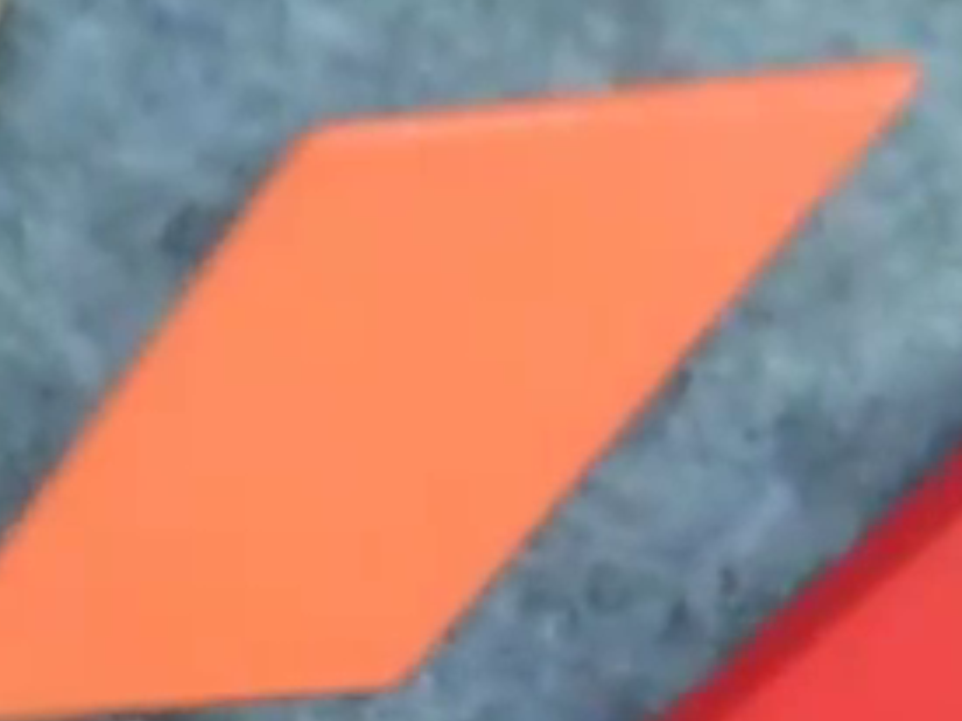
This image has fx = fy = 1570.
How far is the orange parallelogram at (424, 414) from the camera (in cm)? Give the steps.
Physical size ≈ 2.5 cm
Opposite edges: (225, 241), (545, 519)
Size in the image = √((545 - 225)² + (519 - 241)²) = 424 px
Depth = focal length · physical size / size in the image = 1570 · 2.5 / 424 = 9.3 cm
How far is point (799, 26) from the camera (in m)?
0.095
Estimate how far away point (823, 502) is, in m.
0.105
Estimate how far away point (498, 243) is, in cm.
9.0
